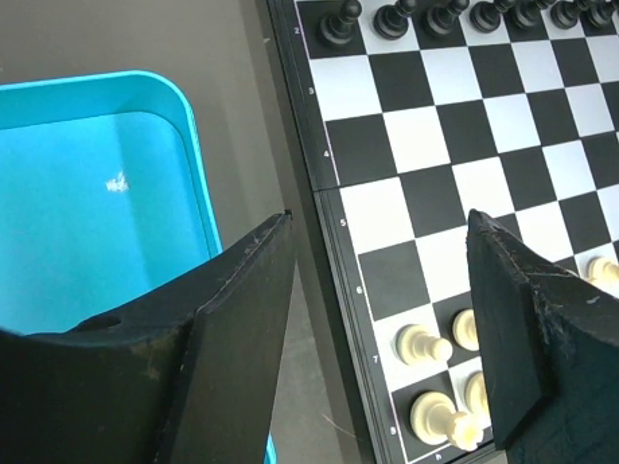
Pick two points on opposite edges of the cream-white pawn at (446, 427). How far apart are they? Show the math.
True size ≈ 3.7 cm
Opposite edges: (415, 403), (474, 449)
Size in pixels = √((474 − 415)² + (449 − 403)²) = 75 px
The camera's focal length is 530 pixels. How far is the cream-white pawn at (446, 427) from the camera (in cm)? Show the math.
Distance from the camera = focal length × true size / size in pixels = 530 × 3.7 / 75 = 26.1 cm
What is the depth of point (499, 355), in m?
0.107
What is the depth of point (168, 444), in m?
0.067
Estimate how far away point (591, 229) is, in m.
0.340
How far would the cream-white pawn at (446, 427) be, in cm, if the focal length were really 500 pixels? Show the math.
Distance from the camera = focal length × true size / size in pixels = 500 × 3.7 / 75 = 24.7 cm
